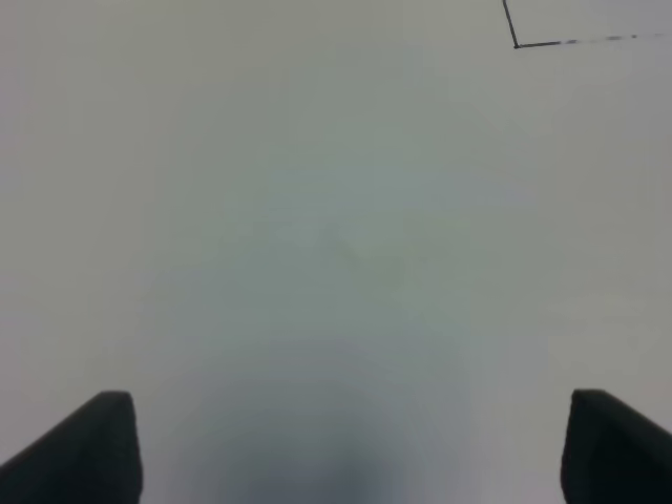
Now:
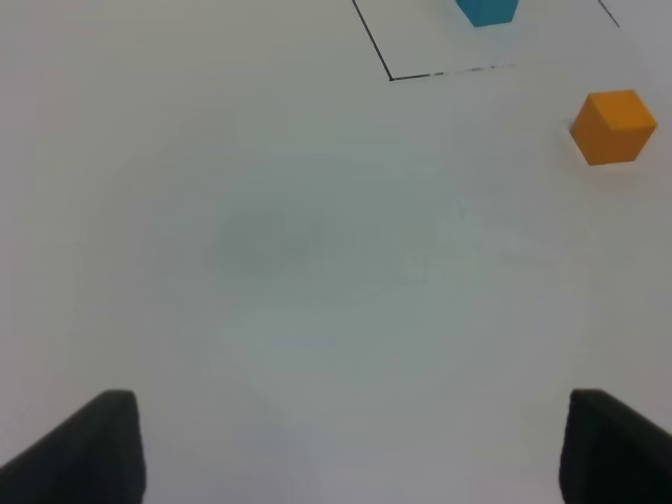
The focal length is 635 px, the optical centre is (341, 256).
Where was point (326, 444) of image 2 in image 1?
[389, 456]
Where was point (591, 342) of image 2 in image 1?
[655, 381]
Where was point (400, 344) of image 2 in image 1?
[467, 365]
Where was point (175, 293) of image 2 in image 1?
[264, 290]
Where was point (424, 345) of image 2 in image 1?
[490, 368]
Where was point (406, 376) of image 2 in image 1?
[469, 398]
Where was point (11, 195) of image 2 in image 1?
[117, 170]
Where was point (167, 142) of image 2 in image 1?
[261, 117]
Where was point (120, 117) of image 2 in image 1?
[217, 83]
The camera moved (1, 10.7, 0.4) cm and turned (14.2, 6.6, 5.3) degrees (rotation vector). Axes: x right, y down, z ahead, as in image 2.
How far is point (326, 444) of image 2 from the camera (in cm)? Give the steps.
In image 1: (389, 456)
Lens distortion: small
With the camera's turn undone = (389, 456) rotated by (-14.2, -6.6, -5.3) degrees = (345, 644)
Parallax in y = 644 - 444 = 200 px
Pixels from centre = 644 - 256 = 388 px
Depth = (focal length * move down - pixels from centre * move ahead) / parallax = (635 * 10.7 - 388 * 0.4) / 200 = (6794.5 - 155.2) / 200 = 6639.3 / 200 = 33.2 cm
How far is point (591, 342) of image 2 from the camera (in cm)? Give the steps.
In image 1: (655, 381)
Lens distortion: small
With the camera's turn undone = (655, 381) rotated by (-14.2, -6.6, -5.3) degrees = (606, 517)
Parallax in y = 517 - 342 = 175 px
Pixels from centre = 517 - 256 = 261 px
Depth = (focal length * move down - pixels from centre * move ahead) / parallax = (635 * 10.7 - 261 * 0.4) / 175 = (6794.5 - 104.4) / 175 = 6690.1 / 175 = 38.2 cm
